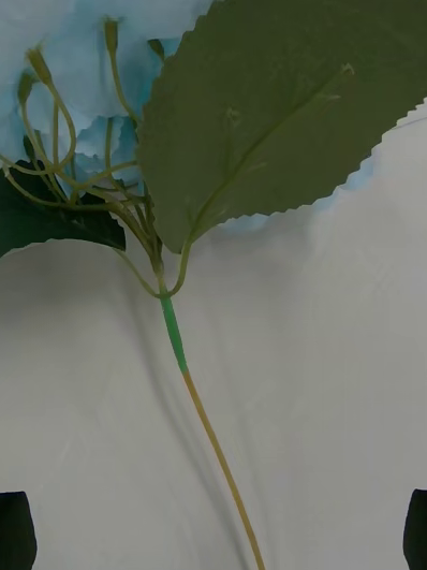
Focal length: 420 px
Prompt: Is the separation between the spot at 264,410 and the camera under 40 cm? Return JSON.
Response: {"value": true}

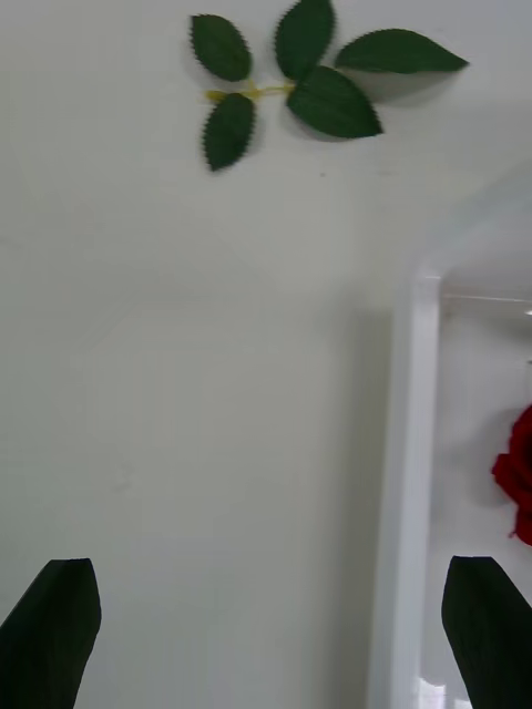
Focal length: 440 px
Prompt: Is the separation between the spot at 85,49 and the camera under 62 cm? Return JSON.
Response: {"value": true}

